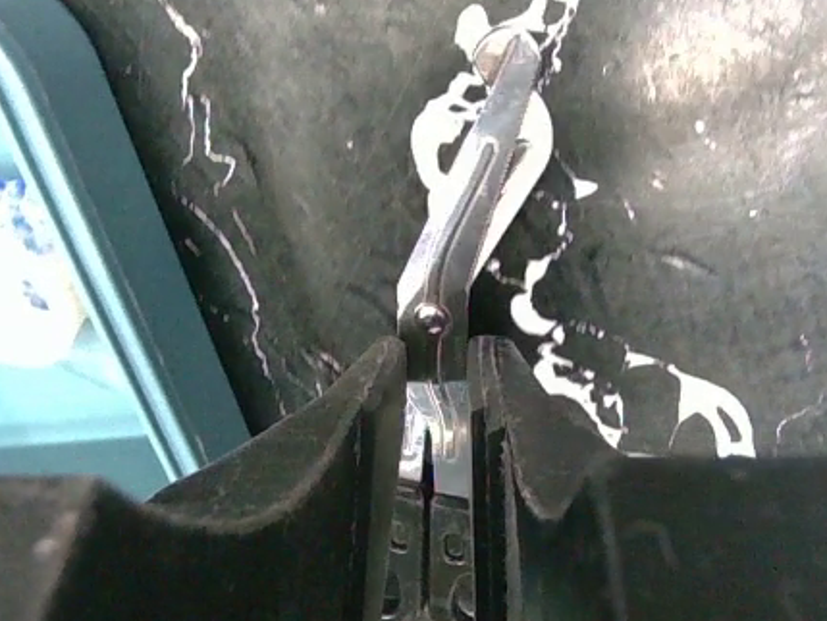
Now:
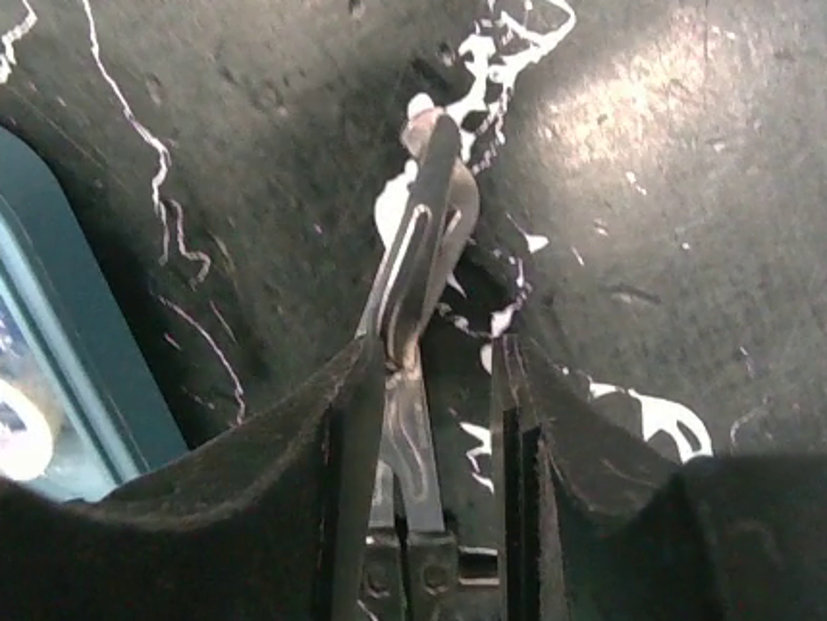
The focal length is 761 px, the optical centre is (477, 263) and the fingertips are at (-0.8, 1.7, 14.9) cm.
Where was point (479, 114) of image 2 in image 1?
[535, 36]
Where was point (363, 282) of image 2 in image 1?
[393, 209]
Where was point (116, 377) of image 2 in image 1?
[141, 275]
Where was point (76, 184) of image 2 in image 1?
[109, 65]
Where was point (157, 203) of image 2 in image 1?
[185, 97]
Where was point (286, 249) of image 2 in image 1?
[315, 163]
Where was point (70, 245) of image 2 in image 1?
[103, 128]
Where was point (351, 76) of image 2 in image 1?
out of view
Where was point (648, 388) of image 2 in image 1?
[690, 367]
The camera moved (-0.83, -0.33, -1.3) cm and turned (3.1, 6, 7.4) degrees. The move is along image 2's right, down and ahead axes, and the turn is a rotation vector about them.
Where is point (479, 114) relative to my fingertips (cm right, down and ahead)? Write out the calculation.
Same point in image 1: (535, 36)
Lens distortion: small
With the camera's turn undone = (535, 36) rotated by (-3.1, -6, -7.4) degrees = (428, 80)
Parallax in x = 428 − 479 = -51 px
Pixels from centre = 428 − 477 = -49 px
Depth = (focal length × move right − pixels from centre × move ahead) ÷ parallax = (761 × (-0.83) − (-49) × (-1.3)) ÷ (-51) = (-631.63 − 63.7) ÷ (-51) = -695.33 ÷ (-51) = 13.6 cm
Right of the camera = (x − centre x) × depth ÷ focal length = (479 − 477) × 13.6 ÷ 761 = 0.0 cm
Down from the camera = (y − centre y) × depth ÷ focal length = (114 − 263) × 13.6 ÷ 761 = -2.7 cm
Offset = (right, down, depth) − fingertips = (0.0, -2.7, 13.6) − (-0.8, 1.7, 14.9) = (0.8, -4.4, -1.3) cm
Between the fingers? no
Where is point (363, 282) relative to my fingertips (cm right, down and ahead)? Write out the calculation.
Same point in image 1: (393, 209)
Lens distortion: small
With the camera's turn undone = (393, 209) rotated by (-3.1, -6, -7.4) degrees = (308, 266)
Parallax in x = 308 − 363 = -55 px
Pixels from centre = 308 − 477 = -169 px
Depth = (focal length × move right − pixels from centre × move ahead) ÷ parallax = (761 × (-0.83) − (-169) × (-1.3)) ÷ (-55) = (-631.63 − 219.7) ÷ (-55) = -851.33 ÷ (-55) = 15.5 cm
Right of the camera = (x − centre x) × depth ÷ focal length = (363 − 477) × 15.5 ÷ 761 = -2.3 cm
Down from the camera = (y − centre y) × depth ÷ focal length = (282 − 263) × 15.5 ÷ 761 = 0.4 cm
Offset = (right, down, depth) − fingertips = (-2.3, 0.4, 15.5) − (-0.8, 1.7, 14.9) = (-1.5, -1.3, 0.6) cm
Between the fingers? maybe
